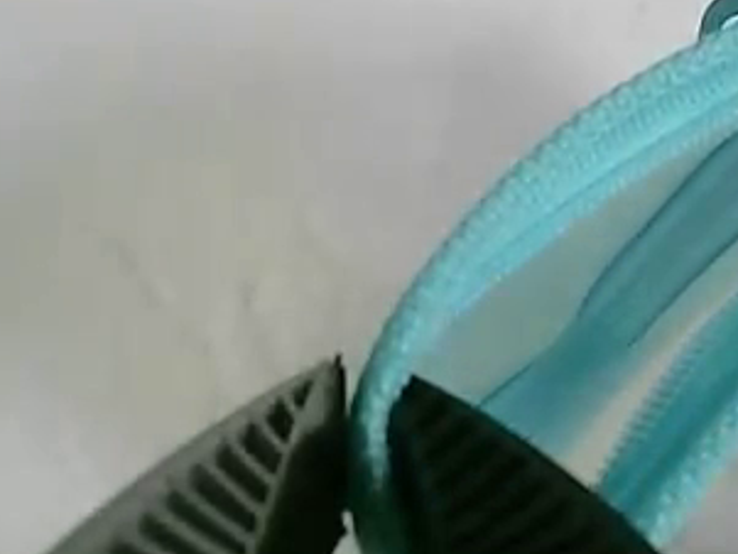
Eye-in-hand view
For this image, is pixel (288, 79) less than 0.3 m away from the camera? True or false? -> False.
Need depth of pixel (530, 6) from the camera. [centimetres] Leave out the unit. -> 37.2
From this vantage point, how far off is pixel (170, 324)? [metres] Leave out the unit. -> 0.343
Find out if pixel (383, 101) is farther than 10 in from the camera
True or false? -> True.
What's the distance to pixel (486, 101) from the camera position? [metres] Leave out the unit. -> 0.362
